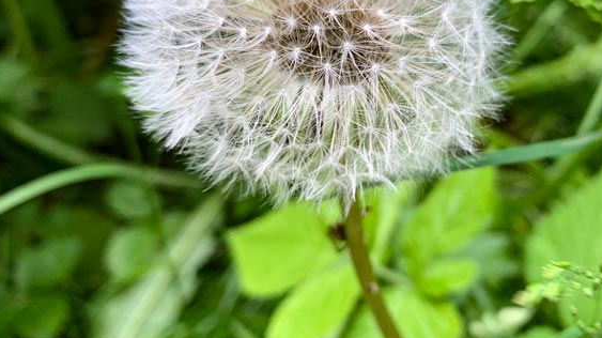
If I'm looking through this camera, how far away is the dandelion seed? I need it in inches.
6.0 in.
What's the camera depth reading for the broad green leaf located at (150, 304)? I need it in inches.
8.9 in.
